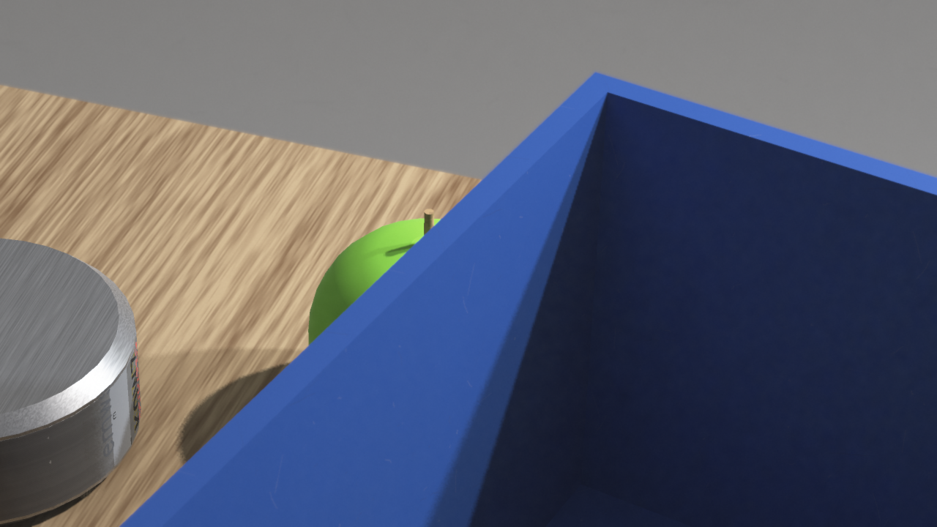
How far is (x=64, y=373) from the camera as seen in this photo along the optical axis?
62.8 cm

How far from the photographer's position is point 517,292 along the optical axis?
570 millimetres

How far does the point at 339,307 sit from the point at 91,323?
64 millimetres

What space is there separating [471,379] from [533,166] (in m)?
0.049

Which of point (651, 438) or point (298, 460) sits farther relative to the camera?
point (651, 438)

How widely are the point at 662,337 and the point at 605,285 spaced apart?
0.018 meters

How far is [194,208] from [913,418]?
0.254 m

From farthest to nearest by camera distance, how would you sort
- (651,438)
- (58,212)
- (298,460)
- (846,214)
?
(58,212)
(651,438)
(846,214)
(298,460)

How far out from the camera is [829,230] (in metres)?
0.569

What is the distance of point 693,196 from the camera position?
584 millimetres

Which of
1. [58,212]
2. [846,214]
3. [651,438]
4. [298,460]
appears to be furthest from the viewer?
[58,212]

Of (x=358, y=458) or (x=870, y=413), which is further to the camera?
(x=870, y=413)

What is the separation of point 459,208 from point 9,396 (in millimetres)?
143

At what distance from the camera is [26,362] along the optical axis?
0.632m

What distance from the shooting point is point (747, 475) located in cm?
61.8

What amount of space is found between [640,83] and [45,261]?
1.545 metres

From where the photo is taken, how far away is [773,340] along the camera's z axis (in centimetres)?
59.3

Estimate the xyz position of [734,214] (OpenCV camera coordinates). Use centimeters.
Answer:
(6.1, -1.1, 58.0)

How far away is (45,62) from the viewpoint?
7.165ft

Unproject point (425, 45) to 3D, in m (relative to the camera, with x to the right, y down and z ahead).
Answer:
(-0.037, -0.190, 2.224)

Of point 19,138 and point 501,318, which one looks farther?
point 19,138

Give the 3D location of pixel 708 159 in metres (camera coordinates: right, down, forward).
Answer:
(0.054, -0.023, 0.576)

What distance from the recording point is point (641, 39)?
2.243 metres
